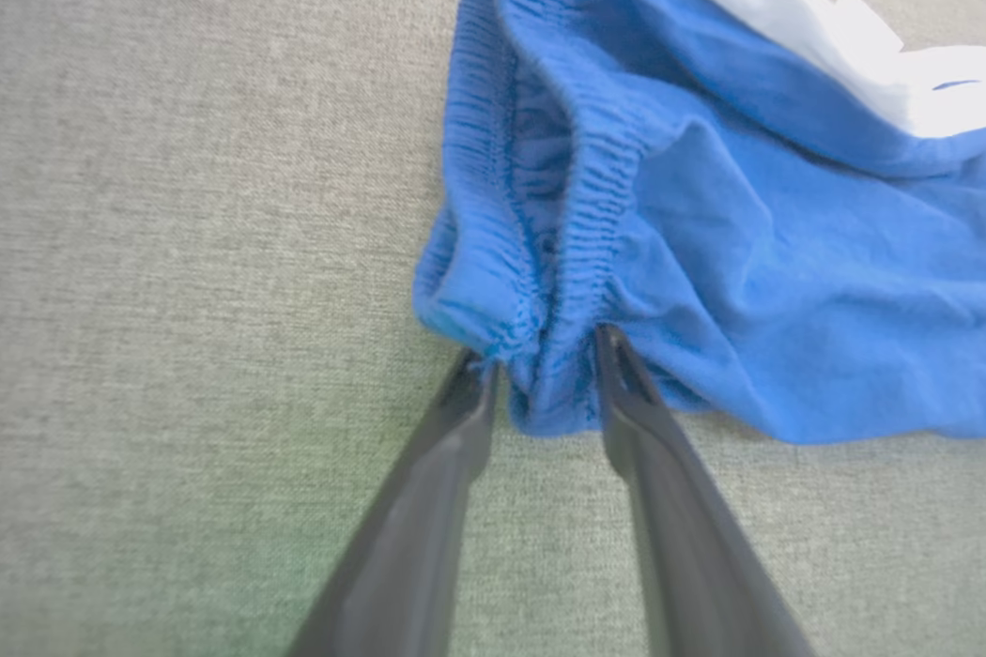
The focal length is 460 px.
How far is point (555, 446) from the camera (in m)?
0.118
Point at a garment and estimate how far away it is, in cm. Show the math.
Pixel: (858, 275)
Edges: (770, 434), (782, 46)
Apparent span = sqrt((782 - 770)^2 + (434 - 46)^2) = 388 px
True span ≈ 10.7 cm
Depth = focal length * true span / apparent span = 460 * 10.7 / 388 = 12.7 cm
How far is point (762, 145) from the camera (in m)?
0.140
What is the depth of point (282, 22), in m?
0.131
